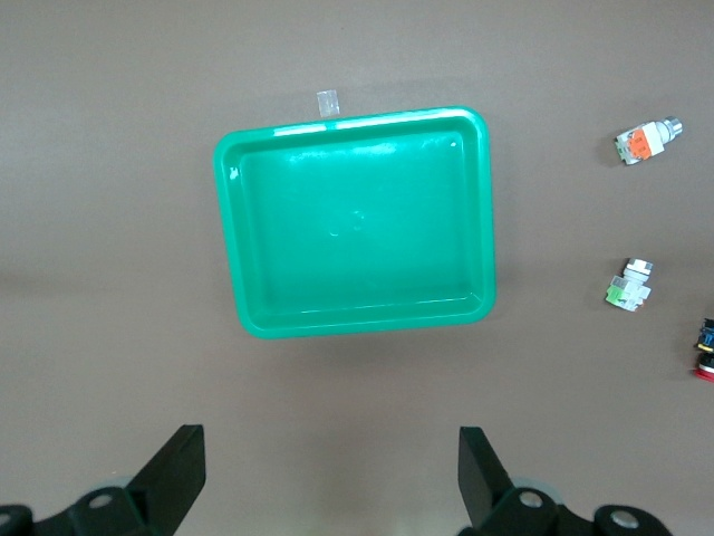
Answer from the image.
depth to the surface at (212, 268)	58.0 centimetres
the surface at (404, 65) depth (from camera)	51.4 centimetres
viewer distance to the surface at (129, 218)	57.1 centimetres
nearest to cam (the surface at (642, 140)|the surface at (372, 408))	the surface at (642, 140)
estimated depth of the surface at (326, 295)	57.8 centimetres
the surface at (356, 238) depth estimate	56.0 centimetres
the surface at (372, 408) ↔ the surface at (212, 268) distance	29.3 centimetres
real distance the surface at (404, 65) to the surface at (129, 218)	40.3 centimetres
